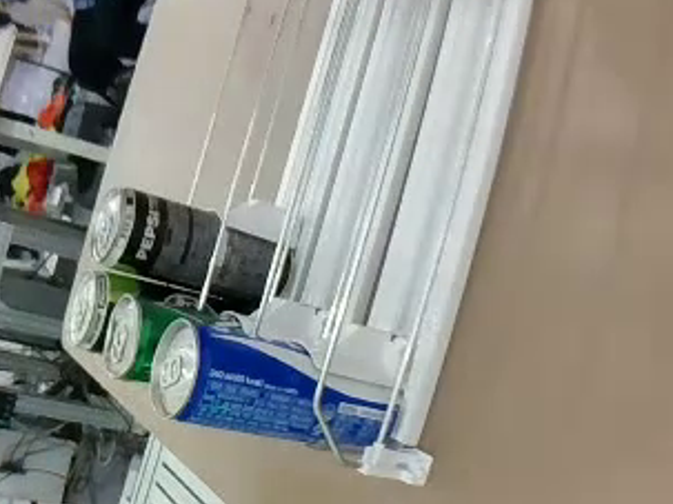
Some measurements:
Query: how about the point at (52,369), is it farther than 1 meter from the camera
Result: Yes.
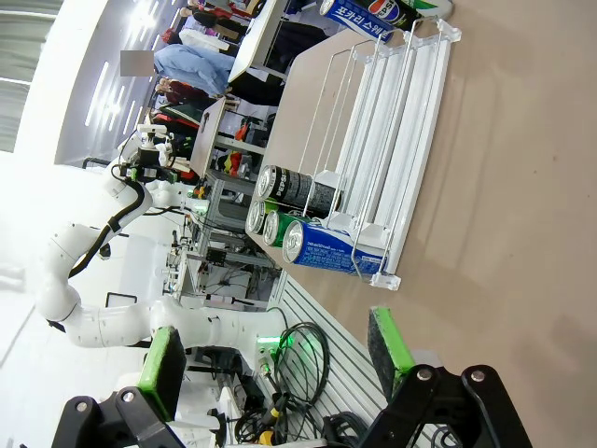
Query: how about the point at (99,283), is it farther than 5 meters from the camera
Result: No.
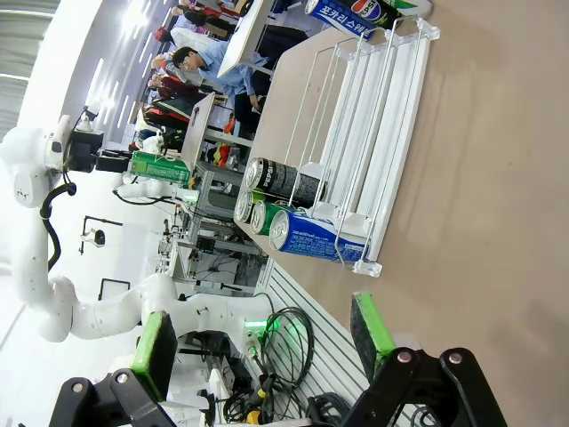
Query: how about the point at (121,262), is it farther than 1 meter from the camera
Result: Yes.
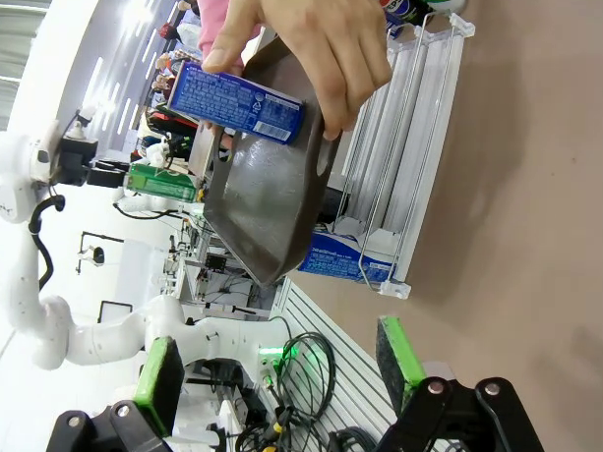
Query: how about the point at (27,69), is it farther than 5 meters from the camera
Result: No.
